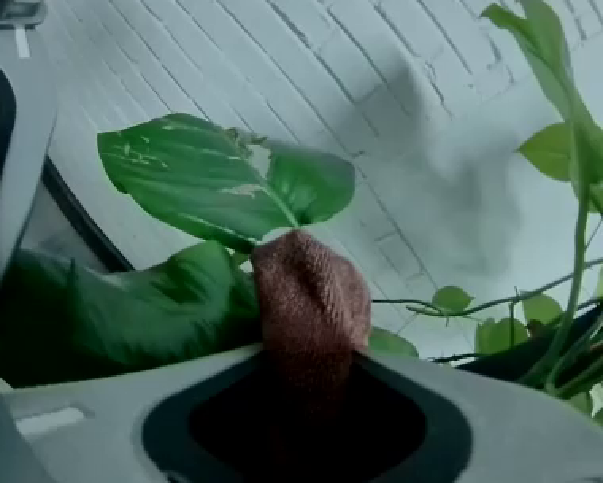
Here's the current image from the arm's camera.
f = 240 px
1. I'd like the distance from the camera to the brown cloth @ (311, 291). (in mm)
97 millimeters.
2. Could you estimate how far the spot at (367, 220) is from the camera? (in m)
0.479 meters.
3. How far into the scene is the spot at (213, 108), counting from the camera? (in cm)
44.0 centimeters.
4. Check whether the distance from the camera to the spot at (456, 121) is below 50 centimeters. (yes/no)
Yes.
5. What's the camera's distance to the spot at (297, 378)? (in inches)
3.5 inches.
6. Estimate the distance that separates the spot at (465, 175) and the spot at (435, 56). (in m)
0.213 meters.
